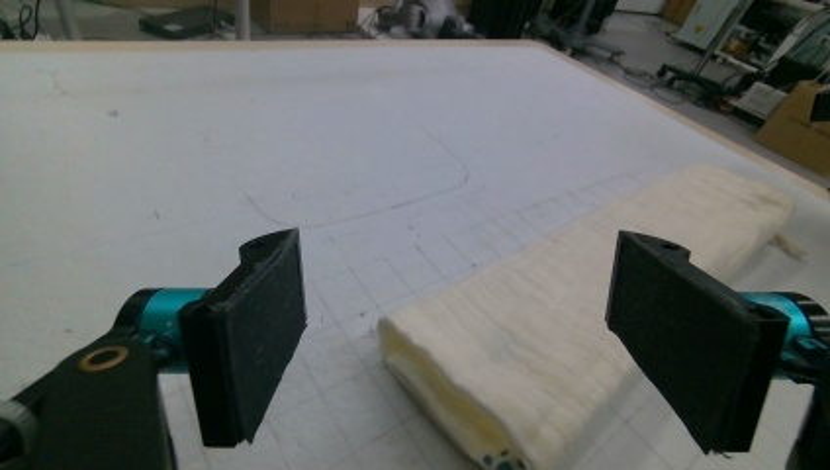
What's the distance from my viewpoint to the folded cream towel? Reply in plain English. About 14.5 cm from the camera.
